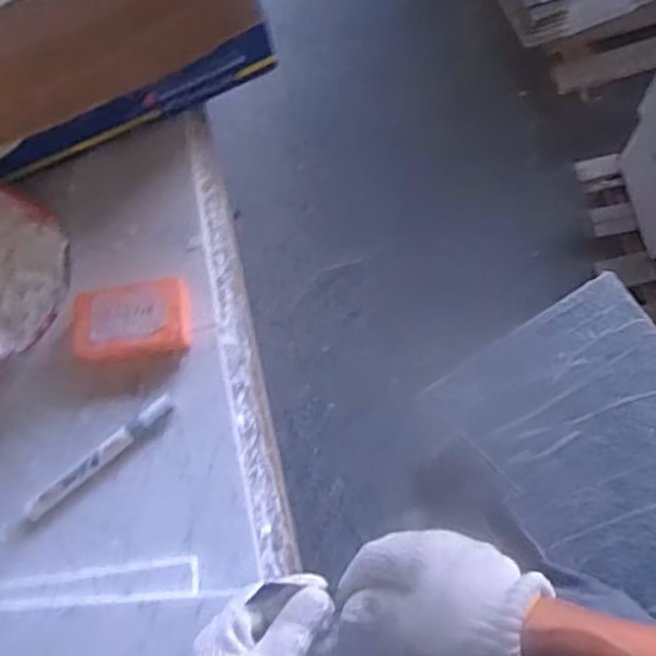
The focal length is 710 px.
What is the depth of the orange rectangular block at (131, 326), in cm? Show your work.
Opposite edges: (68, 329), (192, 312)
Physical size ~ 10.9 cm
Apparent size = sqrt((192 - 68)**2 + (329 - 312)**2) = 125 px
Depth = focal length * physical size / apparent size = 710 * 10.9 / 125 = 61.9 cm
